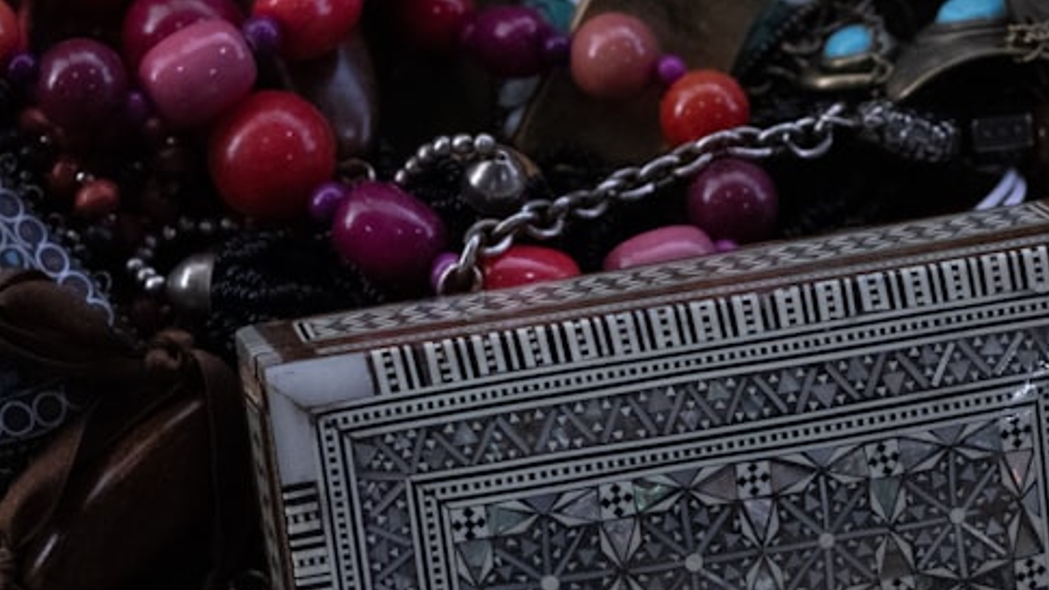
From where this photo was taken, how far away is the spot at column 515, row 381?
Looks like 50.6 cm.
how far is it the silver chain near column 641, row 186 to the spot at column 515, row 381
Straight line: 5.5 cm.
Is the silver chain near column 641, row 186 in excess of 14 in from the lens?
Yes.
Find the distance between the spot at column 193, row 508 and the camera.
Maybe 53.3 cm.
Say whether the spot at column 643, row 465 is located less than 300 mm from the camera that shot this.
No.
